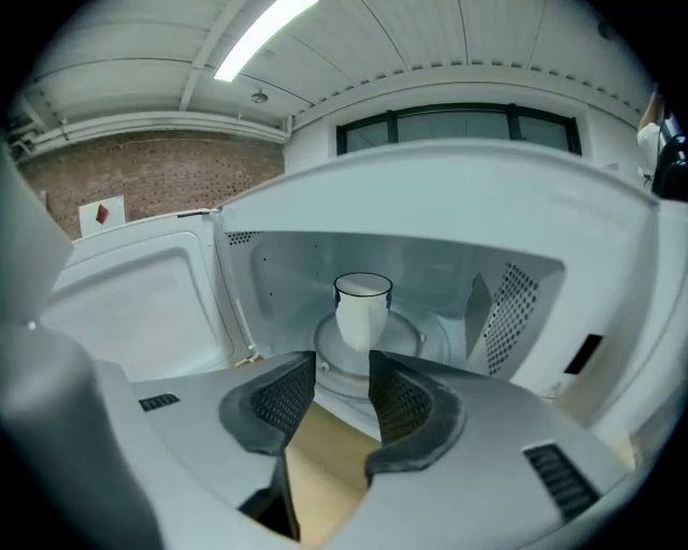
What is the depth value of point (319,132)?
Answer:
2.21 m
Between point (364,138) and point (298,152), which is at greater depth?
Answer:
Point (298,152)
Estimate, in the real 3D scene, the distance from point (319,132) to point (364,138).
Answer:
0.76 m
